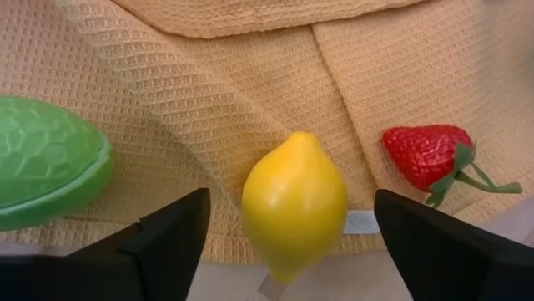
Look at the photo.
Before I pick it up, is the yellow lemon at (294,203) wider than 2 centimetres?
yep

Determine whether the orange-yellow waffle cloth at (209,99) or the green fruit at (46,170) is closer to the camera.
green fruit

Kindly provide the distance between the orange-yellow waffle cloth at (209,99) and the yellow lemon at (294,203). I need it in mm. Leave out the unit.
53

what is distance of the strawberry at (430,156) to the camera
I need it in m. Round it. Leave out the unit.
0.12

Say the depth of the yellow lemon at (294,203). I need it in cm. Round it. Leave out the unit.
10

